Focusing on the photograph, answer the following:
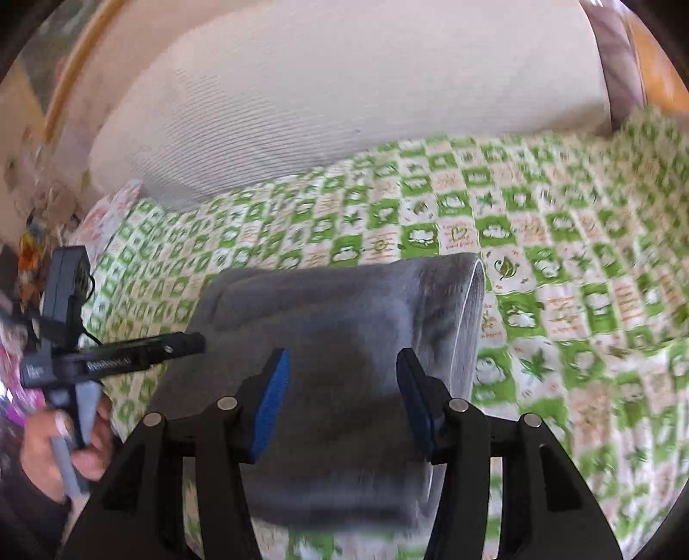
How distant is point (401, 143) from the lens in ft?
1.266

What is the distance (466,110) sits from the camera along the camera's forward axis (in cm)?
35.6

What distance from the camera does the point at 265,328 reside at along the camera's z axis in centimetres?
18.7

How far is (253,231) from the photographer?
0.412 metres

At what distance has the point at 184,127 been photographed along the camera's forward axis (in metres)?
0.437

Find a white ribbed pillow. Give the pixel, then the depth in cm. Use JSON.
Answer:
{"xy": [345, 86], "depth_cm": 37.0}

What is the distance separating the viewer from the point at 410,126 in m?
0.407

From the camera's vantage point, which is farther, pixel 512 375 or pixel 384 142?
pixel 384 142

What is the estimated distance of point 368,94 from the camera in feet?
1.237

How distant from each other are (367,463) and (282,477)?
5.0 centimetres

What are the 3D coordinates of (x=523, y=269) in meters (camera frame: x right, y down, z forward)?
(0.156, -0.014, 0.187)

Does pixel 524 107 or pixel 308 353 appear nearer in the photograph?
pixel 308 353

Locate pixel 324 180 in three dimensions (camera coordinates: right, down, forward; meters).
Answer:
(-0.026, -0.164, 0.391)

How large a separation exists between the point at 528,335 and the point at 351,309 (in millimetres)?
135

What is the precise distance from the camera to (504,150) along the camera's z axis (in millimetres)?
283

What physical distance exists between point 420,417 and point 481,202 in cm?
25.3

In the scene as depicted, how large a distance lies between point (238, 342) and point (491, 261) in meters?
0.224

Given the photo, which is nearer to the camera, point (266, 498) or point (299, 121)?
point (266, 498)
